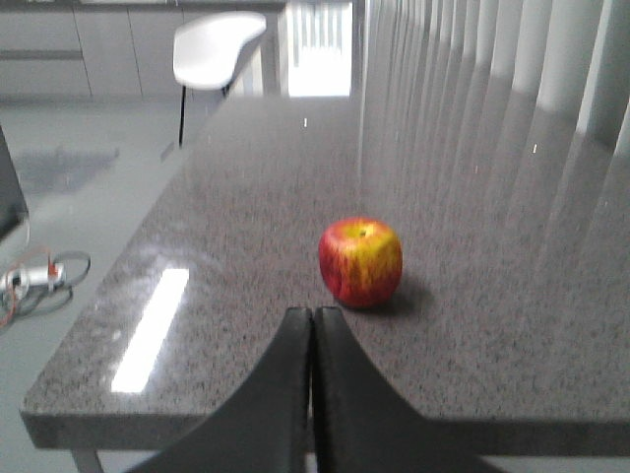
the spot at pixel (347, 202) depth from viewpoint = 61 centimetres.
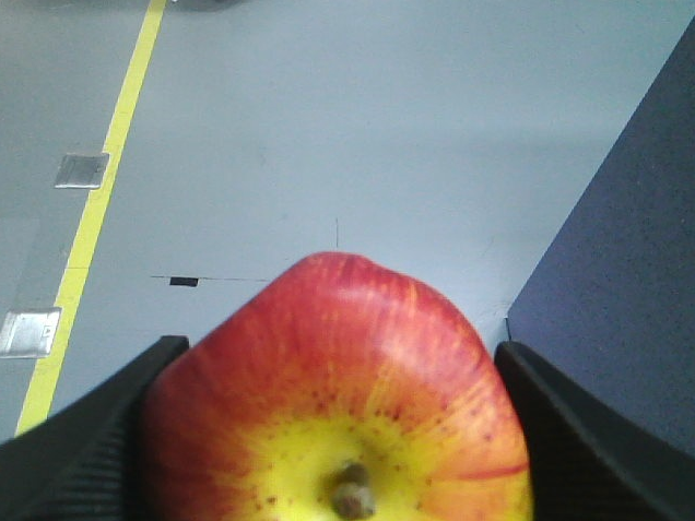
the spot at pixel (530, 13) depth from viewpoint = 168 centimetres.
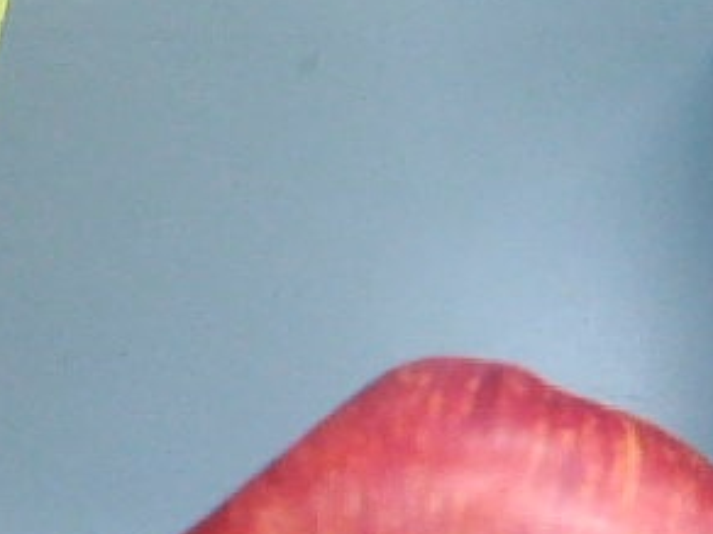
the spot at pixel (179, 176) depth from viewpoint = 143 centimetres.
